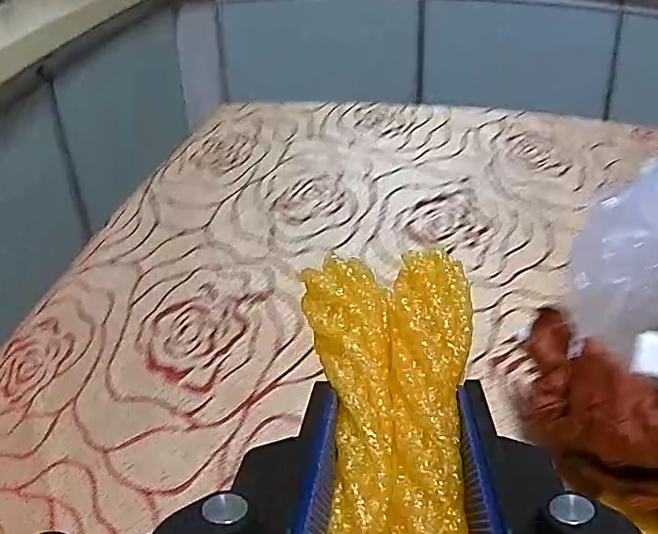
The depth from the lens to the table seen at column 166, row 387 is 269 millimeters.
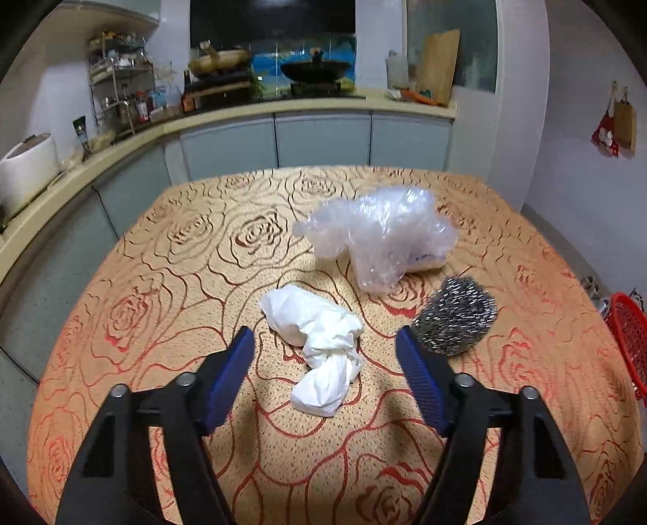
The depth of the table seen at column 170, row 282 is 218 millimeters.
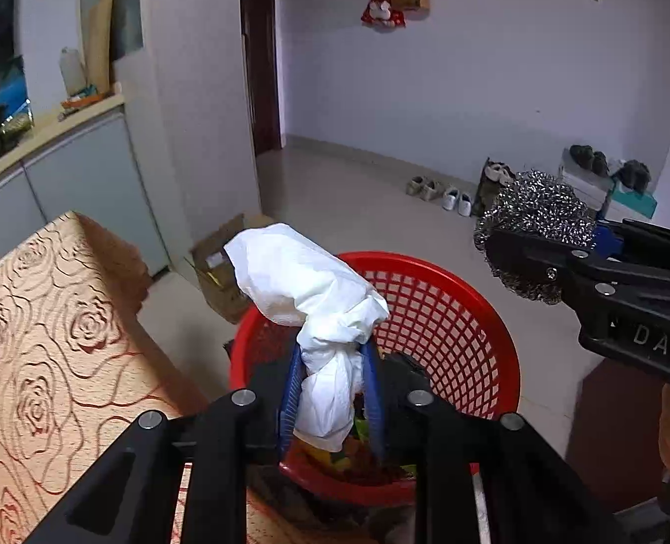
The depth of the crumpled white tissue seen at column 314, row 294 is 110 millimeters.
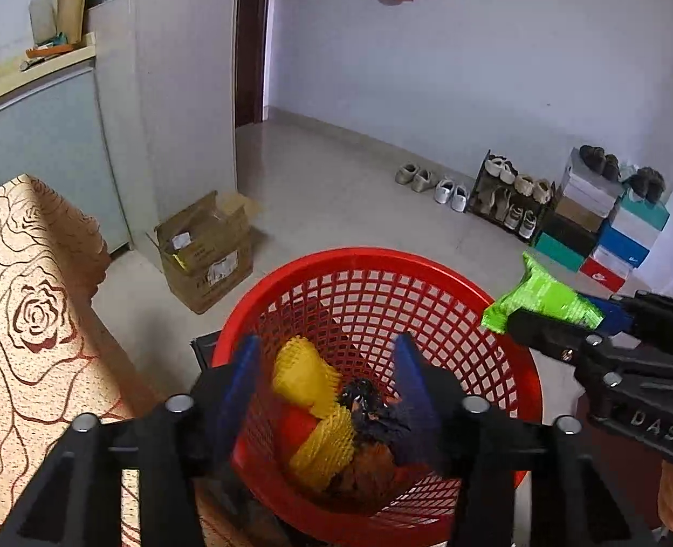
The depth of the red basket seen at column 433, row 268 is 246 millimeters.
